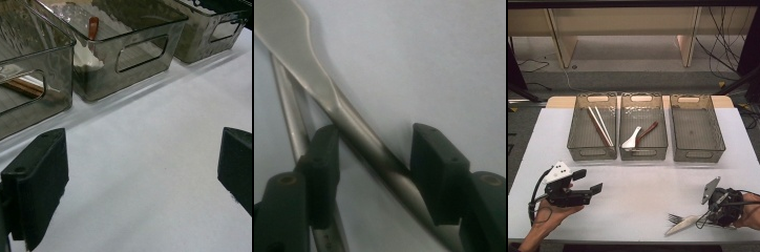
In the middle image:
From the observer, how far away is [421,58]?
0.11 meters

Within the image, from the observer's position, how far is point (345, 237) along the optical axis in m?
0.12

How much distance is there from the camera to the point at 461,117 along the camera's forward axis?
11.8cm

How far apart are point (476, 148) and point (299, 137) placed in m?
0.09

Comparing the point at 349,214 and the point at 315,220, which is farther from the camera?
the point at 349,214

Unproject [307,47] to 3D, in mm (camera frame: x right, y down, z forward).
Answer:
(-32, -35, 98)

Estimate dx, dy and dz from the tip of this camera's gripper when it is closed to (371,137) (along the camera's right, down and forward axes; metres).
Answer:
(0.000, -0.002, -0.009)

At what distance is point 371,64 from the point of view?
0.11m

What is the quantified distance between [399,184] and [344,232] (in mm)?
44

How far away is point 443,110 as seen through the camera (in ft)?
0.38

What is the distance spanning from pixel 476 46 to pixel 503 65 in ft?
0.05

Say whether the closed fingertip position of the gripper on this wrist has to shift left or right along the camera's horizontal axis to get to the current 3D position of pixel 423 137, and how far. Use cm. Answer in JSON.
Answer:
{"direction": "right", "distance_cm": 1.9}

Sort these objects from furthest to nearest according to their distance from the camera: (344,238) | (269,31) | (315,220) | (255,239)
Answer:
1. (344,238)
2. (269,31)
3. (315,220)
4. (255,239)

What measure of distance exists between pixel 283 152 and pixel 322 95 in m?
0.03

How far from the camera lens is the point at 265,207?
5.3cm

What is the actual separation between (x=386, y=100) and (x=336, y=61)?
1.16 inches

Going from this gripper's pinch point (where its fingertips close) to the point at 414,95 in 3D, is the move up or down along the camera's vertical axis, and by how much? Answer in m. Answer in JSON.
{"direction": "up", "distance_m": 0.021}

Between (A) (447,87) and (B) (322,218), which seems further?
(A) (447,87)

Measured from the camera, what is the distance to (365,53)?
105mm

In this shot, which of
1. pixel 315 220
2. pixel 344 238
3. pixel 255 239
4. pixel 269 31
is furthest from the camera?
pixel 344 238

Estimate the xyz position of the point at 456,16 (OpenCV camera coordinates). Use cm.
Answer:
(3.5, -5.1, 11.0)

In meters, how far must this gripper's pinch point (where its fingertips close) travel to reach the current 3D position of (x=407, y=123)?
0.02

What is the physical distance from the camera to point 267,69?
97mm

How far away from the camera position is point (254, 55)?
0.312 feet

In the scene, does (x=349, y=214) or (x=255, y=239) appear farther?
(x=349, y=214)

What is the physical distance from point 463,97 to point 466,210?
0.207 feet

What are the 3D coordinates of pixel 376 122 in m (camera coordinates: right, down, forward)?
(-0.002, -0.002, 0.110)
